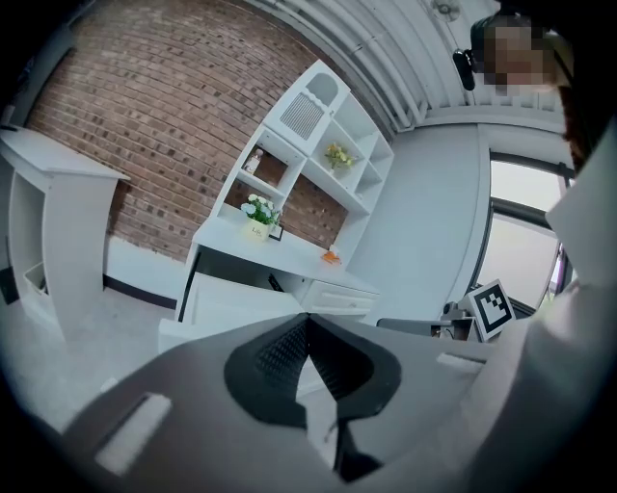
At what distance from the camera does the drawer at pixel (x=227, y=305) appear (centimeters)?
The drawer at pixel (x=227, y=305) sits about 31.4 centimeters away.
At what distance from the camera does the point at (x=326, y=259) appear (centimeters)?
The point at (x=326, y=259) sits about 119.0 centimeters away.
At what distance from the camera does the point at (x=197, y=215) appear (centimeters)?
The point at (x=197, y=215) sits about 77.3 centimeters away.
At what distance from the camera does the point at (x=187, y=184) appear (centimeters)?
The point at (x=187, y=184) sits about 68.9 centimeters away.
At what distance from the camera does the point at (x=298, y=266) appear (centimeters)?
The point at (x=298, y=266) sits about 52.5 centimeters away.
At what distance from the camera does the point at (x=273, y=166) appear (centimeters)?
The point at (x=273, y=166) sits about 91.8 centimeters away.
